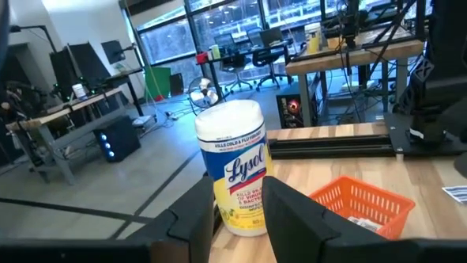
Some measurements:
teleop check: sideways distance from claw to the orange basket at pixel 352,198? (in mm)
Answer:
216 millimeters to the right
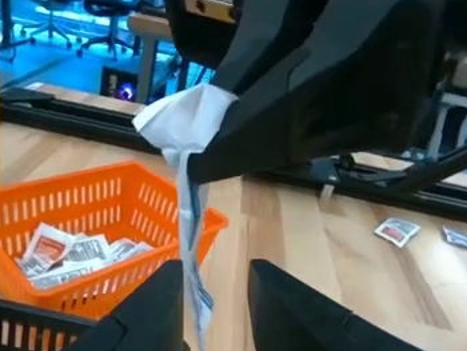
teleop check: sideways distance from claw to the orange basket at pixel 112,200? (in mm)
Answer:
68 millimeters to the left
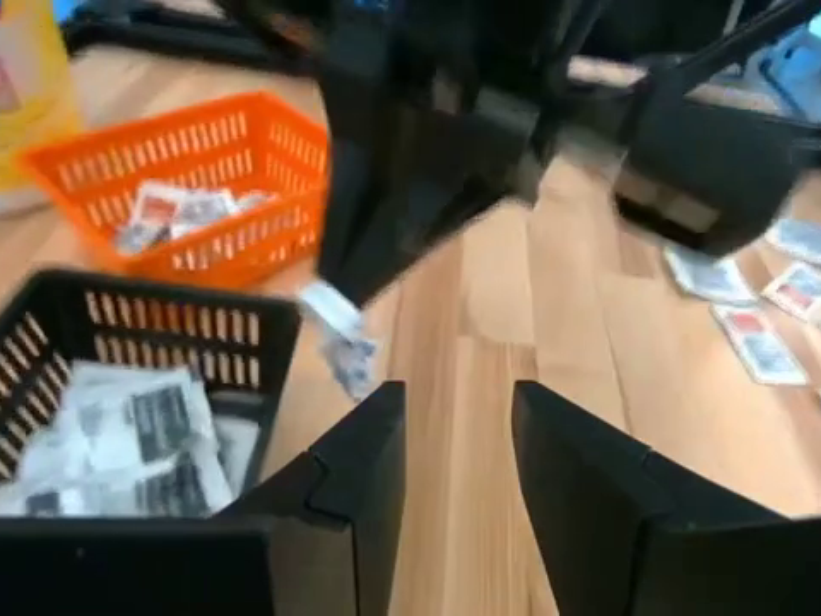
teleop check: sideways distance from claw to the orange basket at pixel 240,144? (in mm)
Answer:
127 millimeters to the left
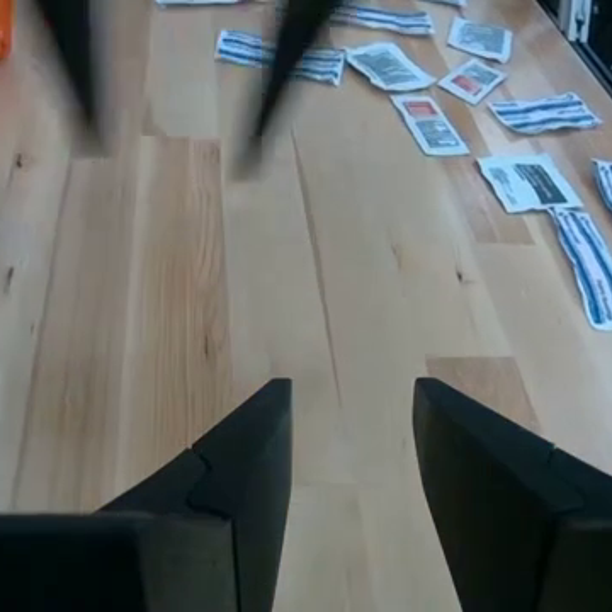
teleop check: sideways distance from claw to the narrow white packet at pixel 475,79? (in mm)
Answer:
118 millimeters to the right
